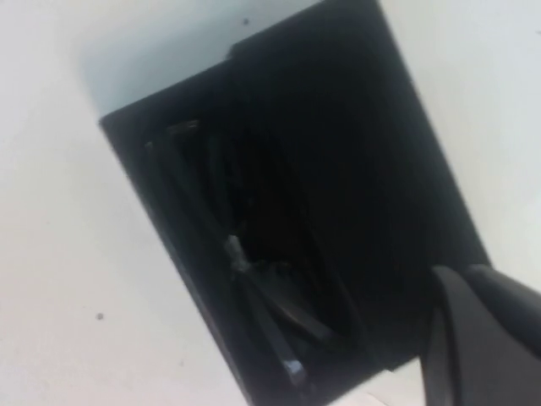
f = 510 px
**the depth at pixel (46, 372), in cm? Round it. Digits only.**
25

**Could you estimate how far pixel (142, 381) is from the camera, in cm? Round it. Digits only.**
25

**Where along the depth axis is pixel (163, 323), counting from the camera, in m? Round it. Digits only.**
0.26

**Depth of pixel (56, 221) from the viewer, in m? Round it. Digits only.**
0.25

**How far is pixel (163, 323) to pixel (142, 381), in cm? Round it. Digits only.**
3

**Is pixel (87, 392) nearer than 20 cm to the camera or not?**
no

